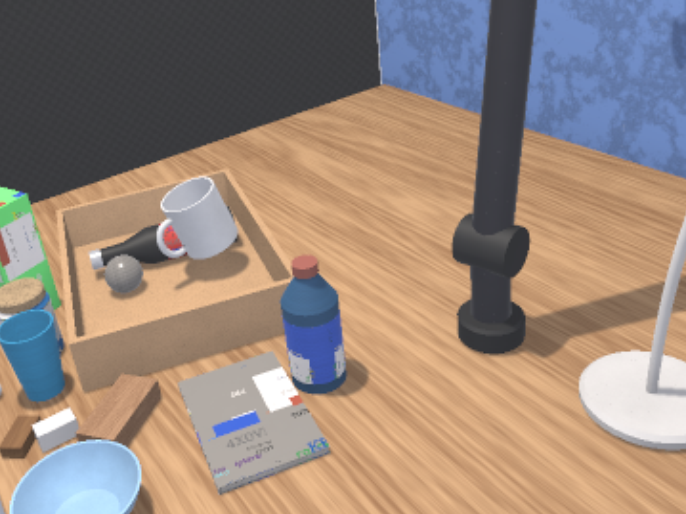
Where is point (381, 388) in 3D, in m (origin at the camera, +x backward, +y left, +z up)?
(-0.897, -0.043, -0.152)

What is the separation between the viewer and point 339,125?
1.62 metres

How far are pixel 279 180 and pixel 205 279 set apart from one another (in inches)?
13.71

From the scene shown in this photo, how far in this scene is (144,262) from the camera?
3.803ft

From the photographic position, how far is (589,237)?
1144 millimetres

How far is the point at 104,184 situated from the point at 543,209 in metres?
0.84

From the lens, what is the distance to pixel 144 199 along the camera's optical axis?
1.25 metres

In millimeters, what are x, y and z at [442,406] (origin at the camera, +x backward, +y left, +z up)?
(-866, -109, -165)

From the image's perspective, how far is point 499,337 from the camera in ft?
3.01

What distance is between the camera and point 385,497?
2.505ft

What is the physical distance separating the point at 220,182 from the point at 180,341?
419 millimetres

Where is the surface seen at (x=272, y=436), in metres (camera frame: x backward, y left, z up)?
(-0.830, 0.078, -0.195)

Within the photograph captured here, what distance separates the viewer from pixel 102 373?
3.037ft

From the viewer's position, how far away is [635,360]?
88.2 centimetres

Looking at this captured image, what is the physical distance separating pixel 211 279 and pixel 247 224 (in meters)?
0.12

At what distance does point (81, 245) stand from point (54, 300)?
0.18 meters

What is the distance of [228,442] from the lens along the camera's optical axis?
827 millimetres
